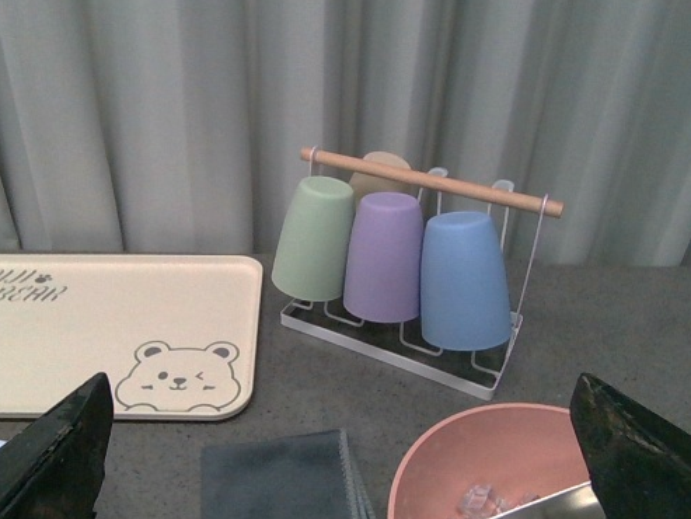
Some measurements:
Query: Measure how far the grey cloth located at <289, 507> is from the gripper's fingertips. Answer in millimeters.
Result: 345 millimeters.
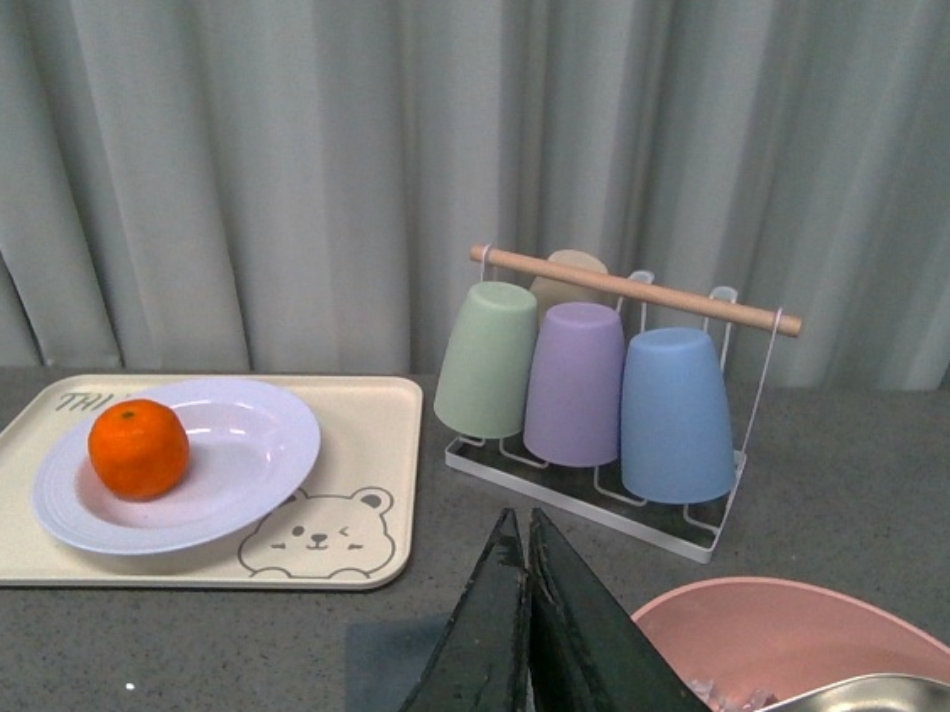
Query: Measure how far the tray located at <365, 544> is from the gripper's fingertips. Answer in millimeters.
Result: 428 millimeters.
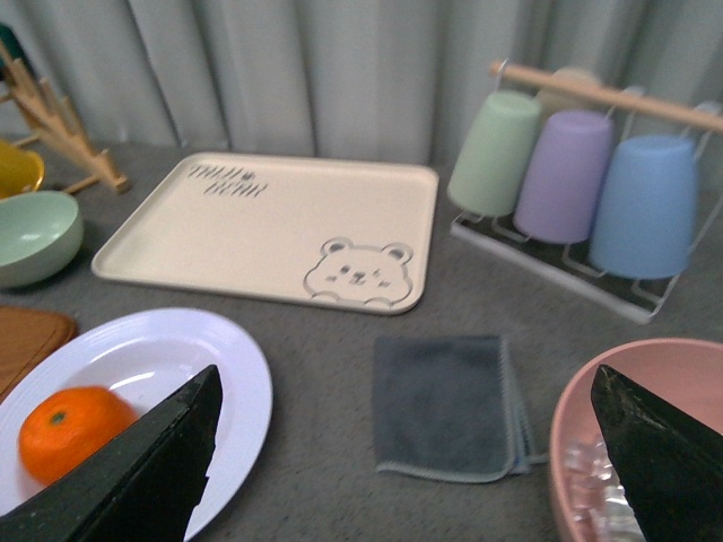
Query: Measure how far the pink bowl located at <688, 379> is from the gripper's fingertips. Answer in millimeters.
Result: 303 millimeters.
